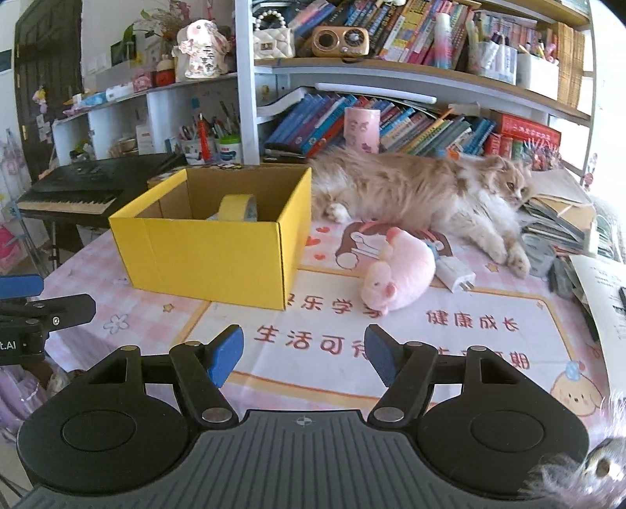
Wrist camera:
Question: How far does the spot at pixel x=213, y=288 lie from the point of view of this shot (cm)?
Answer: 34.6

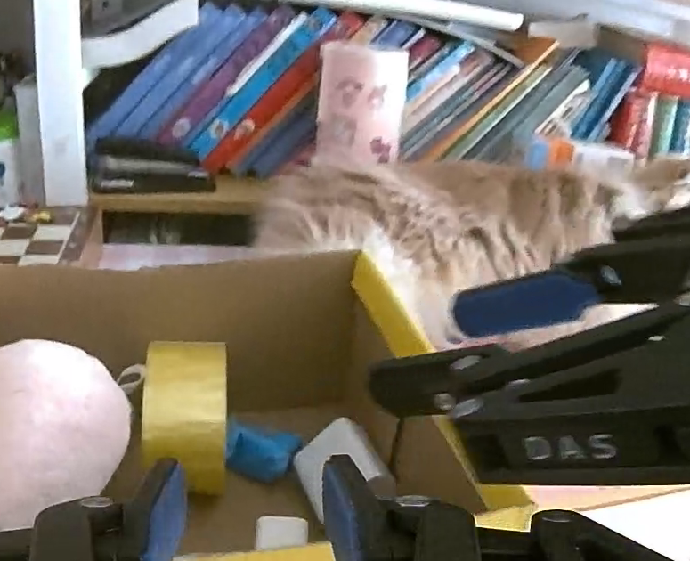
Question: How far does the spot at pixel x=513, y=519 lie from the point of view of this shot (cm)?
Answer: 21.9

